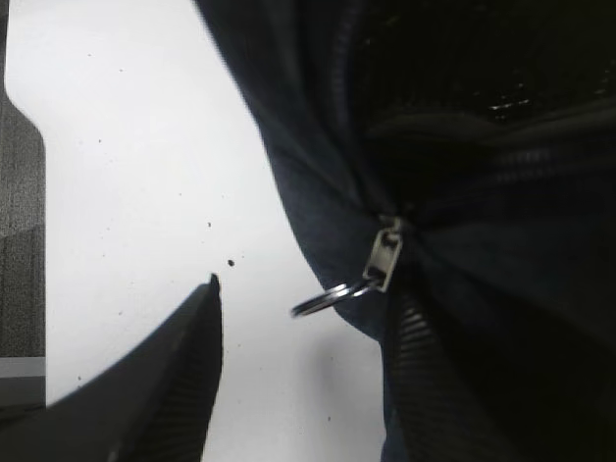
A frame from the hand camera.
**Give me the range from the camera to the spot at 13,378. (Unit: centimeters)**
67.6 centimeters

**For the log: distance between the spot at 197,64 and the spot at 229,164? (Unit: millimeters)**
78 millimeters

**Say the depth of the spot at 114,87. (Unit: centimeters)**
28.2 centimeters

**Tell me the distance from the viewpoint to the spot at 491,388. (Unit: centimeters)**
7.5 centimeters

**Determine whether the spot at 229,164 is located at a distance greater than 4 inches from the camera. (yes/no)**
yes

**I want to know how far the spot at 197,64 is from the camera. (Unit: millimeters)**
282 millimeters

